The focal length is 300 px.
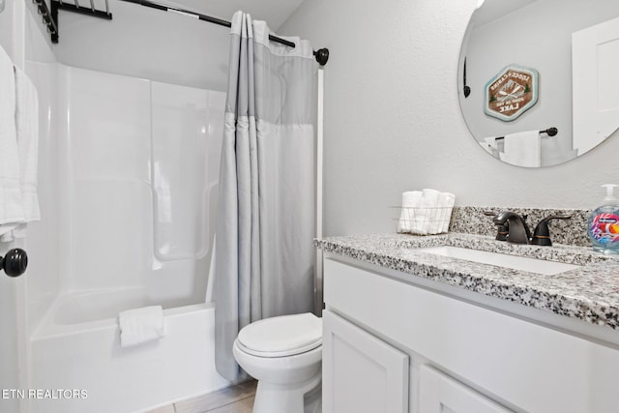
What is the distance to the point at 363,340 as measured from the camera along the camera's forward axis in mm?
772

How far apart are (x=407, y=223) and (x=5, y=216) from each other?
3.93 feet

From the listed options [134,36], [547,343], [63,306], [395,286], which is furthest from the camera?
[134,36]

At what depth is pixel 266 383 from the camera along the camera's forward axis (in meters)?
1.26

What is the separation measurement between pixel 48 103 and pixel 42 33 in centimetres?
36

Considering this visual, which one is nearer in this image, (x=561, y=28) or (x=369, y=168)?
(x=561, y=28)

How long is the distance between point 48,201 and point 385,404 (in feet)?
6.30

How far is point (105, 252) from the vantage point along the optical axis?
2043 mm

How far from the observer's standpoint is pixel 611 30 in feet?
2.63

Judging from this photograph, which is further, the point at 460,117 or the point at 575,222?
the point at 460,117

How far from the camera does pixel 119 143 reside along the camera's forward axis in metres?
2.10

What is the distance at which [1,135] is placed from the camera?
76 cm

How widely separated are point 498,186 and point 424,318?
0.65 m

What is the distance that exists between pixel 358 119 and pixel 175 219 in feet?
4.99

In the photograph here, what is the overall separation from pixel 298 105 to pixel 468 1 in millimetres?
936

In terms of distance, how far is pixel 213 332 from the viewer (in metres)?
1.61

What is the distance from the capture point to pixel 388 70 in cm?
147

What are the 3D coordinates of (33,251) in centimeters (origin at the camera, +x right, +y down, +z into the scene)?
(-124, 20, 135)

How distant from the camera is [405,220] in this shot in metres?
1.14

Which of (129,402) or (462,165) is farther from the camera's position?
(129,402)

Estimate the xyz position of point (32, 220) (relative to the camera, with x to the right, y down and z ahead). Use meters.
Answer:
(-0.85, 0.04, 0.92)

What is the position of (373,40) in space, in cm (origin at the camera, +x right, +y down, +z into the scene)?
(33, -86, 156)

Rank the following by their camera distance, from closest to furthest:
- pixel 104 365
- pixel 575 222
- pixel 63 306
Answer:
1. pixel 575 222
2. pixel 104 365
3. pixel 63 306
